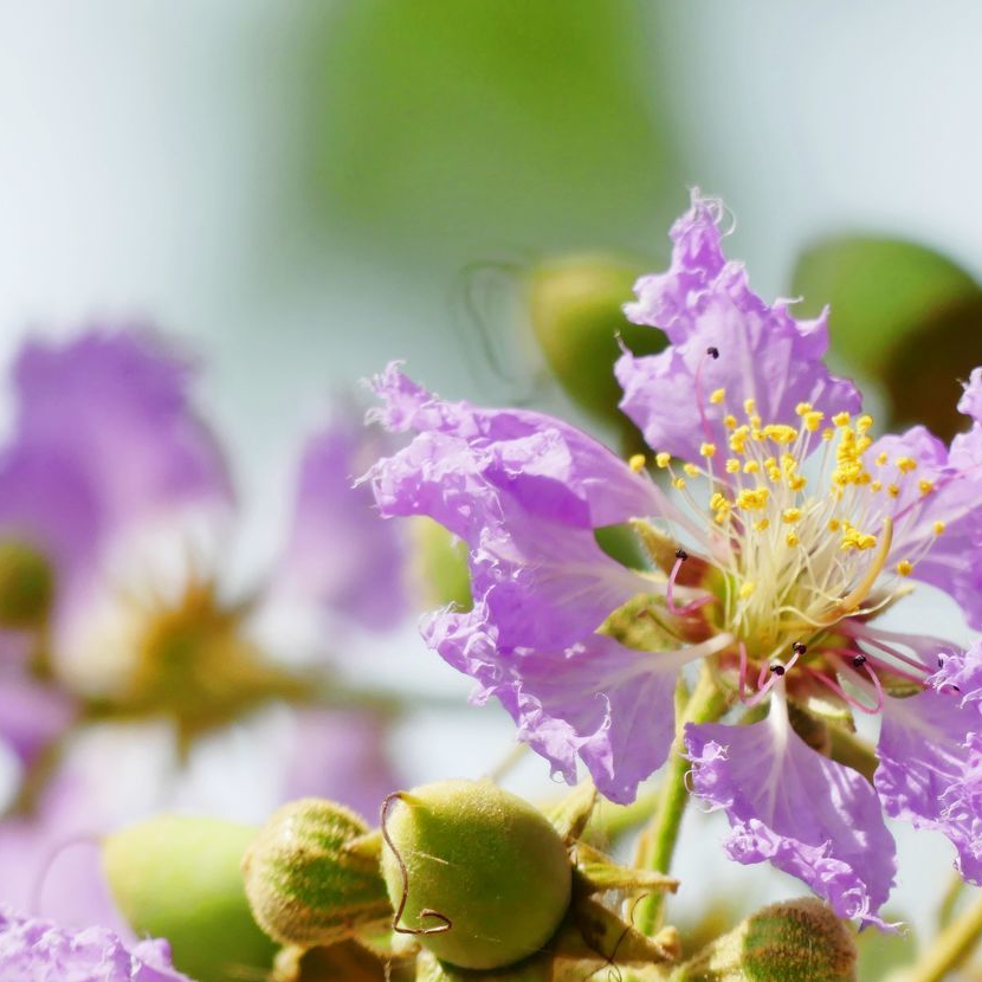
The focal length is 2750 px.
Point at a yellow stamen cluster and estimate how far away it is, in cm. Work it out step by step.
Pixel: (796, 516)
Edges: (717, 392), (857, 609)
Size in the image = √((857 − 717)² + (609 − 392)²) = 258 px
Actual size ≈ 2.5 cm
Distance = focal length × actual size / size in the image = 2750 × 2.5 / 258 = 26.6 cm
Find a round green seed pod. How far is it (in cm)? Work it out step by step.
Pixel: (476, 873)
Edges: (401, 794), (544, 943)
Size in the image = √((544 − 401)² + (943 − 794)²) = 207 px
Actual size ≈ 1.8 cm
Distance = focal length × actual size / size in the image = 2750 × 1.8 / 207 = 23.9 cm
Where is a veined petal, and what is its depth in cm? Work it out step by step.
Pixel: (496, 464)
Edges: (373, 415), (663, 503)
Size in the image = √((663 − 373)² + (503 − 415)²) = 303 px
Actual size ≈ 2.7 cm
Distance = focal length × actual size / size in the image = 2750 × 2.7 / 303 = 24.5 cm
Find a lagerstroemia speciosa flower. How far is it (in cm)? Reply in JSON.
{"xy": [744, 573], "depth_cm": 26.8}
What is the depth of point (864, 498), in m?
0.27
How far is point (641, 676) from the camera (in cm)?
24.7
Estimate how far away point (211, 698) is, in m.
0.39
